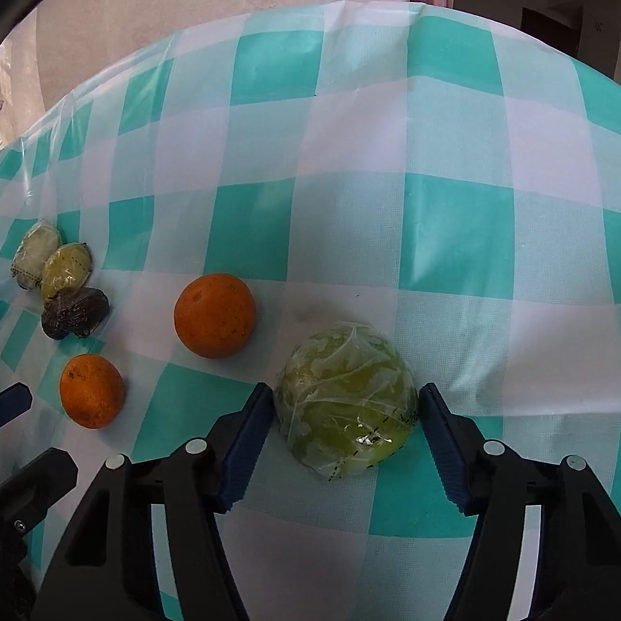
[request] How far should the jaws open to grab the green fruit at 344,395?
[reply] 5.4 cm
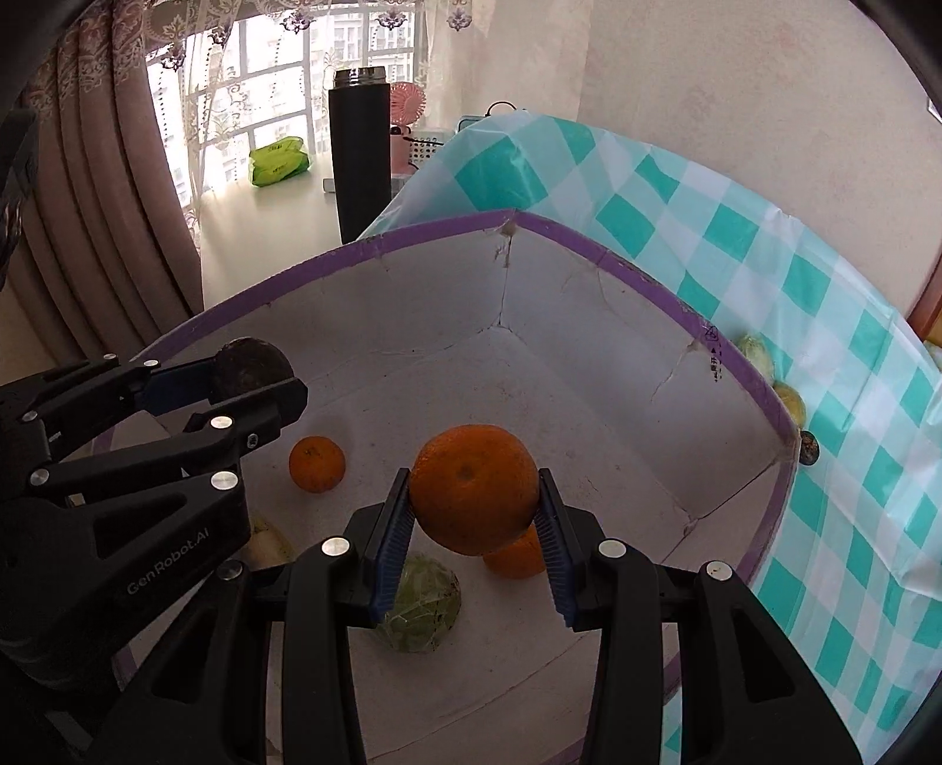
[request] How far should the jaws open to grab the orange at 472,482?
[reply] 3.8 cm
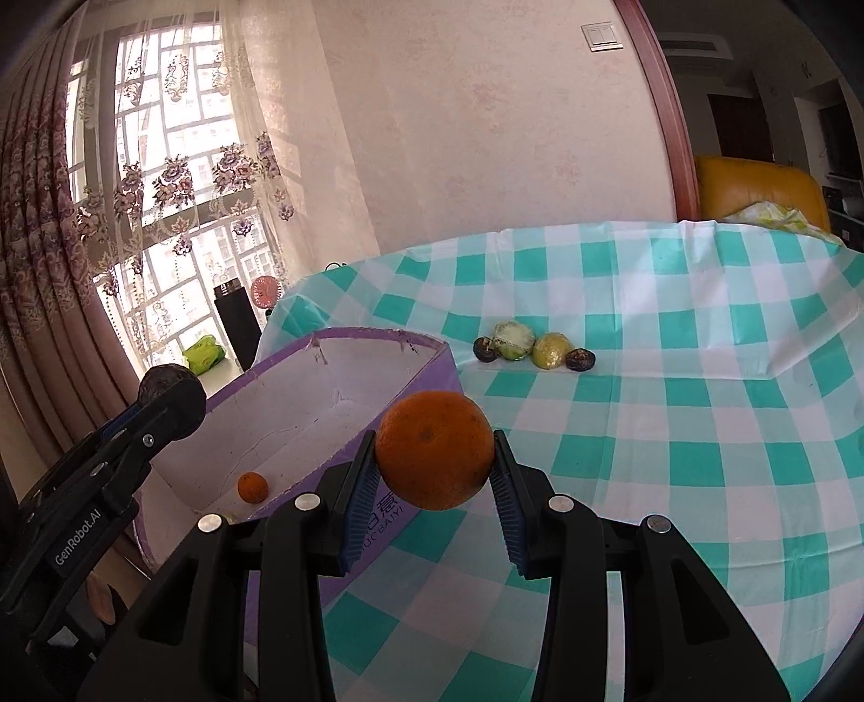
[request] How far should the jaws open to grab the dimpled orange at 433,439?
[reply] 3.8 cm
